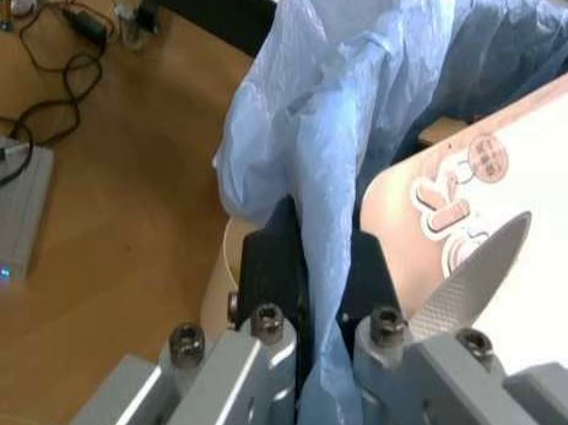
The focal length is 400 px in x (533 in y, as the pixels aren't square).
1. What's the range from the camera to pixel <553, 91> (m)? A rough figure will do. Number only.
0.14
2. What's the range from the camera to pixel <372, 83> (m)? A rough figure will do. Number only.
0.12
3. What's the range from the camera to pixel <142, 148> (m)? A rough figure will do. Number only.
1.13
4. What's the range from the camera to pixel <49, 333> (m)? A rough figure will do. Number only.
0.80
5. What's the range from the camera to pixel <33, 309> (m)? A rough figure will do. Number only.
0.80
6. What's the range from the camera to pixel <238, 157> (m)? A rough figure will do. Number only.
0.15
